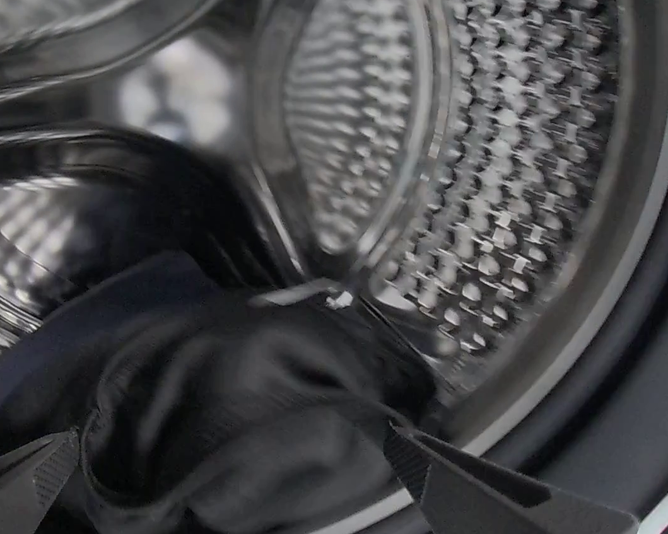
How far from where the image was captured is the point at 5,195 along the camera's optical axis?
0.488 feet

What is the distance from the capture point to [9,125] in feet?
0.431

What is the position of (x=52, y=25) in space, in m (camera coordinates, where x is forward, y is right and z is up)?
(0.119, -0.155, 0.153)

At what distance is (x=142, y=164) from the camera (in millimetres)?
191

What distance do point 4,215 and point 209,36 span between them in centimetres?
19.4

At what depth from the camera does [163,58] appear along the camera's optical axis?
0.160 m

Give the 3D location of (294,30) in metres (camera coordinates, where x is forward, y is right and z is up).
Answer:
(0.198, -0.017, 0.163)

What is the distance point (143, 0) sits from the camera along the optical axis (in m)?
0.139

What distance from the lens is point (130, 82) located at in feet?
0.519

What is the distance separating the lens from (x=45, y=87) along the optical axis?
133 millimetres

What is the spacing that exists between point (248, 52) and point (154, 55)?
0.060 meters

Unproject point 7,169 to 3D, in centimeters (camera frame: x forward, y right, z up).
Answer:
(14.3, -21.5, 7.1)

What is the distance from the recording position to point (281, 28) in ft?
0.628

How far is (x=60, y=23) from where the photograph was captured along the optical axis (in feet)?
0.395
